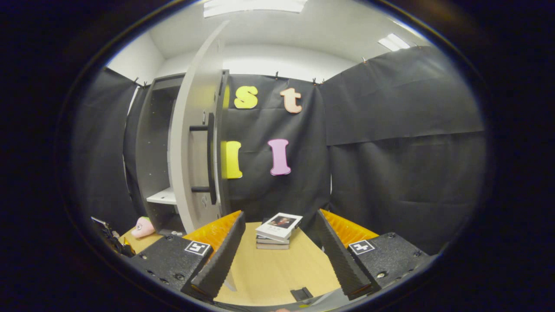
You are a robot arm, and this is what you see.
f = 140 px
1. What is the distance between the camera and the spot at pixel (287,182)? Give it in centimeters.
108.9 cm.
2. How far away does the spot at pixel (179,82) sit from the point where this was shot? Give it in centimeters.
41.1 cm.
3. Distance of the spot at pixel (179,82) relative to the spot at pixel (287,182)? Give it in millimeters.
1046 mm.
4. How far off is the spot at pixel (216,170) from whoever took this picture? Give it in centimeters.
47.4 cm.
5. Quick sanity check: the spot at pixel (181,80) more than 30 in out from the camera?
No.
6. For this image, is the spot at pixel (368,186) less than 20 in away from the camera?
No.
